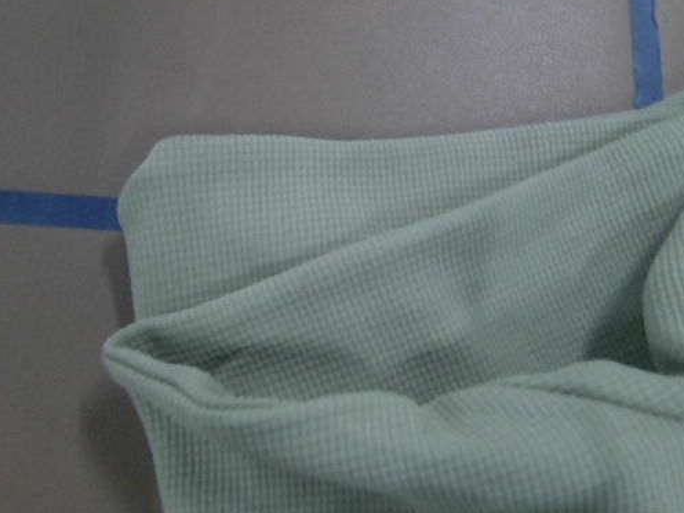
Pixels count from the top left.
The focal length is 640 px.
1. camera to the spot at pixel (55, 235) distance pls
~18.2cm
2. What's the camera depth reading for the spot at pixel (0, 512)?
~16.6cm
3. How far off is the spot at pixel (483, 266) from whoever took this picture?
~17.2cm
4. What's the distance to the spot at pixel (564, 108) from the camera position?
~20.1cm
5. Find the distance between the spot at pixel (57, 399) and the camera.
~17.3cm
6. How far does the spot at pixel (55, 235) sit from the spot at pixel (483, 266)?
~12.0cm
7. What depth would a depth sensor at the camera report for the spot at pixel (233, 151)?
~17.8cm
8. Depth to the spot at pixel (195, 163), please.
~17.5cm
